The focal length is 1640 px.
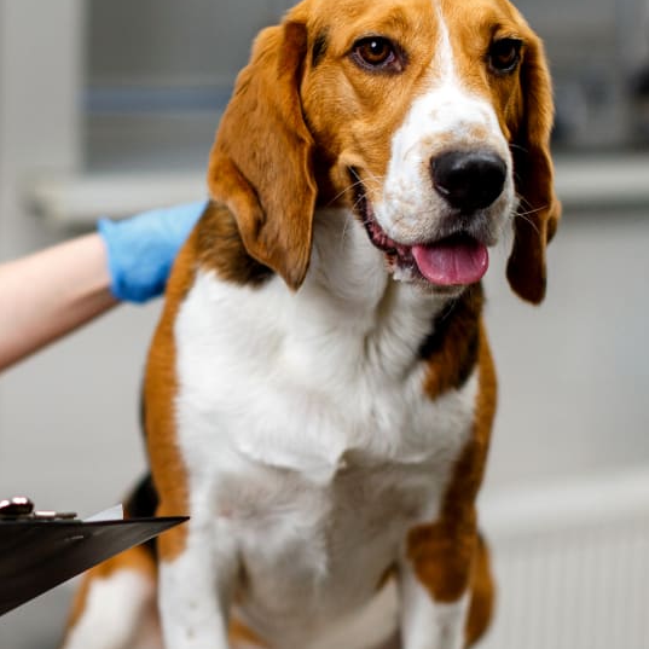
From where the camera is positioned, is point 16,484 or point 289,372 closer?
point 289,372

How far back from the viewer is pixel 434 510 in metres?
1.18

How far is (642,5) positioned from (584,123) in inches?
12.2

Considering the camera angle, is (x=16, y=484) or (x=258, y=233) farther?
(x=16, y=484)

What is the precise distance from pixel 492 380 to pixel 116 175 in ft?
4.74

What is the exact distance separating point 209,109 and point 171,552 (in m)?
1.75

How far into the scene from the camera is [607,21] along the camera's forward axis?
3337mm

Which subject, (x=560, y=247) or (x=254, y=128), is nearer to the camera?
(x=254, y=128)

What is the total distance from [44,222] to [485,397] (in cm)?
143

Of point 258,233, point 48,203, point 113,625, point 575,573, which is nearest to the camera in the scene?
point 258,233

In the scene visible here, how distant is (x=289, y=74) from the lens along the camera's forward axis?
1104mm

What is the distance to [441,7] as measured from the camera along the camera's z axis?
1054 mm

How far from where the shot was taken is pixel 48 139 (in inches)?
97.9

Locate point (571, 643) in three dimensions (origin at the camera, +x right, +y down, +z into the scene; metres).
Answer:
(0.45, 0.59, 3.02)

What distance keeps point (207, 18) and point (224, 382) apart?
177 centimetres

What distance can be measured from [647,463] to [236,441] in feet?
7.44

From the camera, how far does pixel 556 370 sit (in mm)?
3116

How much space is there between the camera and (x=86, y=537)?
2.74 ft

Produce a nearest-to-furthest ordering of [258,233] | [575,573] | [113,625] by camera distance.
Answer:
[258,233] → [113,625] → [575,573]

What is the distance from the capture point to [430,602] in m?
1.21

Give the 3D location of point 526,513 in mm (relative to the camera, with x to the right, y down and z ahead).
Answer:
(363, 340, 2959)

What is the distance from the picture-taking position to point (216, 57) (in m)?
2.84

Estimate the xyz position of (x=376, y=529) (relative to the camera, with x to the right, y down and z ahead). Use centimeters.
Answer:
(4, 15, 119)
